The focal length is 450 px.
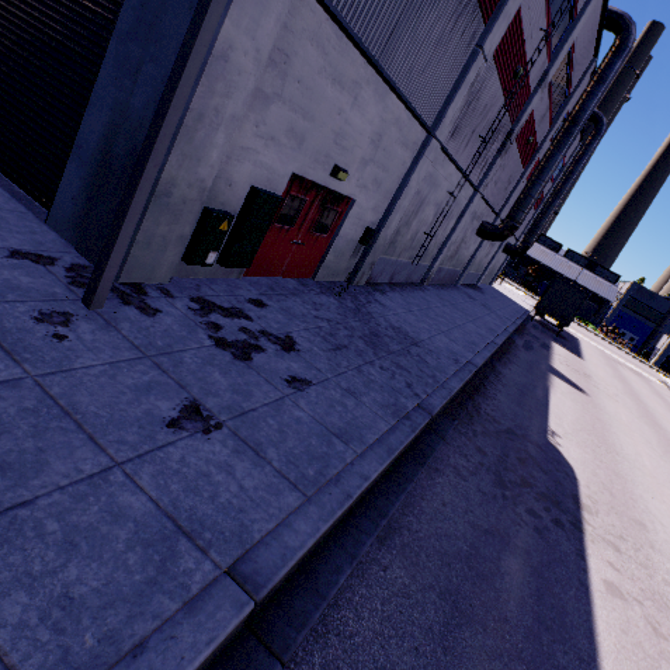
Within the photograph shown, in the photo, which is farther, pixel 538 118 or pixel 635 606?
pixel 538 118

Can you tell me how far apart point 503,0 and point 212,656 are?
564 inches

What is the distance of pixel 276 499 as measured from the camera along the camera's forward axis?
14.5ft

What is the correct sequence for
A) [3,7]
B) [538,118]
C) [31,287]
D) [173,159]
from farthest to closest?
[538,118] > [3,7] > [173,159] > [31,287]

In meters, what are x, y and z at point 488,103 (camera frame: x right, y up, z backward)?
(5.27, 7.97, -14.54)

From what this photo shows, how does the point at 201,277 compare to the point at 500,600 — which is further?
the point at 201,277

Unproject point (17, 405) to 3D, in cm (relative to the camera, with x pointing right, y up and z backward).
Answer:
(-260, -56, -402)

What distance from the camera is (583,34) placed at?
1899cm

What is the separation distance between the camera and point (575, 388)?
18361mm

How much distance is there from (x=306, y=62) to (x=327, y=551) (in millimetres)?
7070

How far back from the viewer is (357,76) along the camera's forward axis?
329 inches

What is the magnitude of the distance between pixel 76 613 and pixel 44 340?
2.91 metres

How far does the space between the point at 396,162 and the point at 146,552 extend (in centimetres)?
1083

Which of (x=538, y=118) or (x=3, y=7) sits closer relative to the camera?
(x=3, y=7)

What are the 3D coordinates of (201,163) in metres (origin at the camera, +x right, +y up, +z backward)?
(-1.89, 2.48, -6.51)

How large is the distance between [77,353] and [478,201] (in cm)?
1992

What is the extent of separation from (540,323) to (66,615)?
38.1 meters

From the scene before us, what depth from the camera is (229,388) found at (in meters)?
5.69

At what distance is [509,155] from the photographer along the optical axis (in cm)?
2069

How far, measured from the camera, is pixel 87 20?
23.5ft

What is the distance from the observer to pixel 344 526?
4.84m

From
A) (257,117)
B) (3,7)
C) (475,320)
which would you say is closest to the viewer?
(257,117)

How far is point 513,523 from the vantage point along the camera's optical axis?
6593 mm
